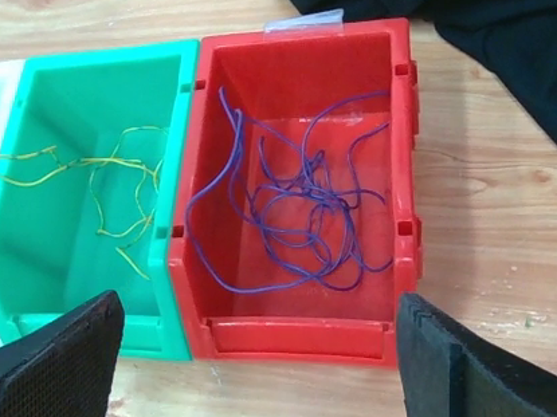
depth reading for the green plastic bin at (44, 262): 36.7 cm
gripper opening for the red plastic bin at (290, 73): 11.9 cm
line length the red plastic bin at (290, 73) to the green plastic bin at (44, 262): 19.5 cm
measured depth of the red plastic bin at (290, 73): 34.7 cm
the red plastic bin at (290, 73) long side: 17.9 cm
